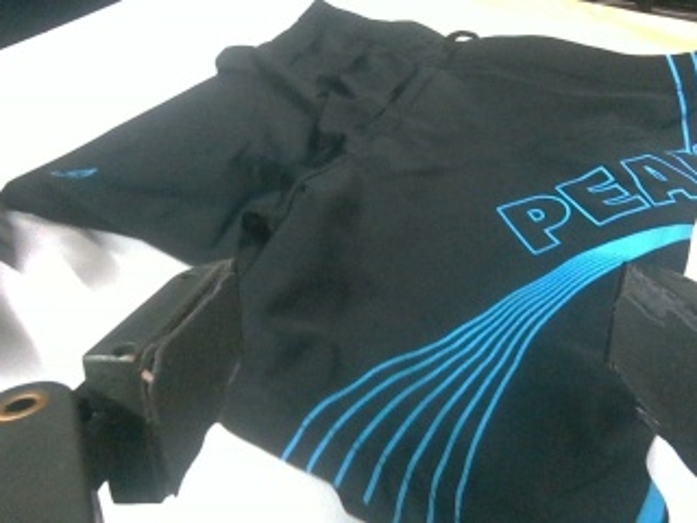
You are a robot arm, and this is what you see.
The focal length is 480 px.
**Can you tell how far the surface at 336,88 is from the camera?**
34.2 cm

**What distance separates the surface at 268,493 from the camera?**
17.3 cm

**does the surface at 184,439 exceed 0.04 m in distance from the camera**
yes

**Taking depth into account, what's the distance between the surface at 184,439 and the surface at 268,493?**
11.6 cm

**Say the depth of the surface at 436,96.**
31.3 cm

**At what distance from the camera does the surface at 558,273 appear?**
21.0 cm

